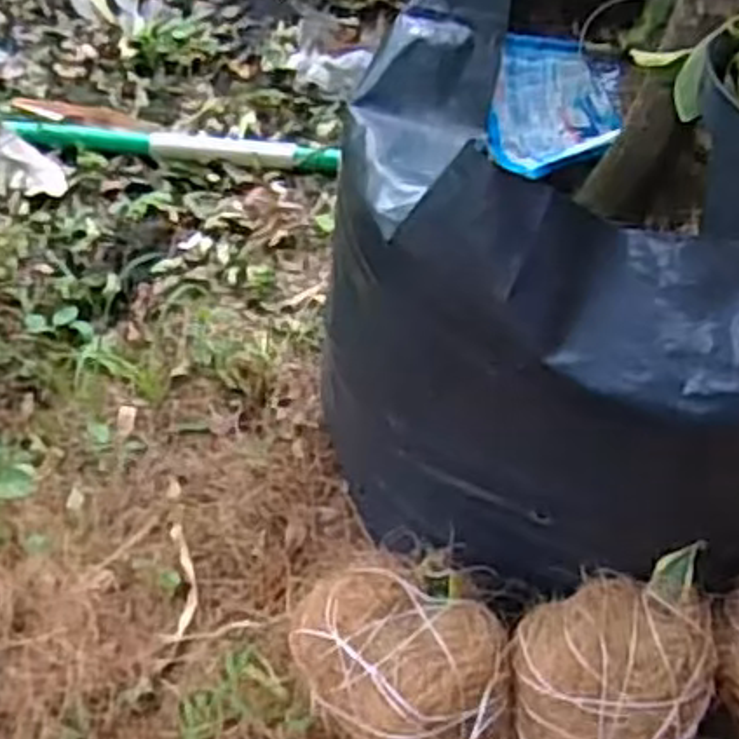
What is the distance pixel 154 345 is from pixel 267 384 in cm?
9.0

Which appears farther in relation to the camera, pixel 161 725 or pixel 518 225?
pixel 161 725

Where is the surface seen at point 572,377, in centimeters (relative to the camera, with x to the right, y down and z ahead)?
(8.7, 0.3, 45.5)

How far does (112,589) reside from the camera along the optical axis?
26.12 inches

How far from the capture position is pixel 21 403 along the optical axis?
2.502 feet

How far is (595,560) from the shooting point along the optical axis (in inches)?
21.75

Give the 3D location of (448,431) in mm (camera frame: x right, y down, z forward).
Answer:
(41, 32, 549)

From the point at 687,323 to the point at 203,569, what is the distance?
350 millimetres

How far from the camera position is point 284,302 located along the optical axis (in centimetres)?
82.5

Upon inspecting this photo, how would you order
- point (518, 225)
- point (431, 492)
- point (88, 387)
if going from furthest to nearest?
point (88, 387), point (431, 492), point (518, 225)

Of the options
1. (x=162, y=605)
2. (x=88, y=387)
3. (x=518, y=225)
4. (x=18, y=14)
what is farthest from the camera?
(x=18, y=14)

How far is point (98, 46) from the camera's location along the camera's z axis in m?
1.054

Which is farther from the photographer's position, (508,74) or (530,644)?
(508,74)

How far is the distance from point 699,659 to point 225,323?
42.7cm

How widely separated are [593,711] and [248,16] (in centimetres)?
80.6

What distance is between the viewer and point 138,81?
1018 millimetres

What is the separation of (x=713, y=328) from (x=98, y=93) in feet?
2.382

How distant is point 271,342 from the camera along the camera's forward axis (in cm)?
79.6

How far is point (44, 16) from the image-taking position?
108.6cm

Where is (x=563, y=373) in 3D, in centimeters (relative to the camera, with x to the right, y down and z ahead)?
(8.4, 0.2, 45.6)

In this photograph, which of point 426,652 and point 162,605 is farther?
point 162,605

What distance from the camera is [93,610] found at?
65.3 cm

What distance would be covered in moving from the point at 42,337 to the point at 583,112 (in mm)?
420
